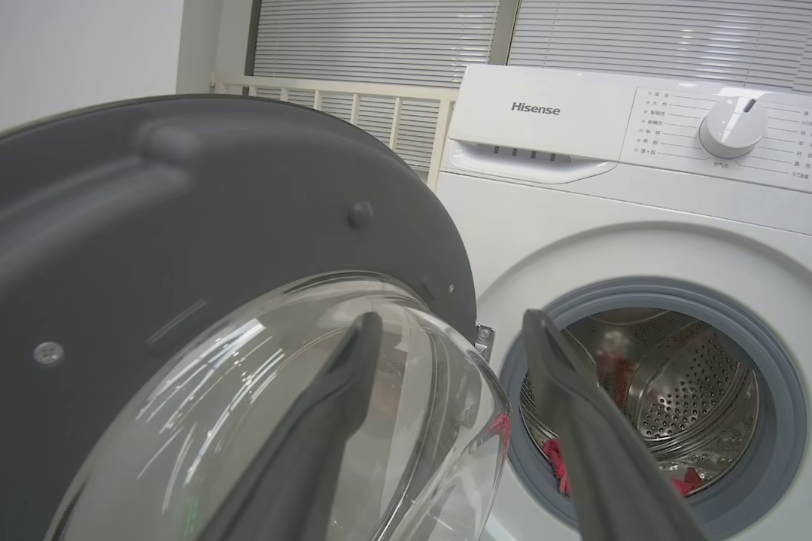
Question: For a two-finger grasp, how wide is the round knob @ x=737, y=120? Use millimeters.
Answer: around 52 mm

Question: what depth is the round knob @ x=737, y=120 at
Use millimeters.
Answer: around 335 mm

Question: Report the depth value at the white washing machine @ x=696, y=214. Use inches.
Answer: around 14.6 in

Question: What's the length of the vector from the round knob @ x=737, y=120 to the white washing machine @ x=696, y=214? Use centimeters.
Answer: around 9.3 cm

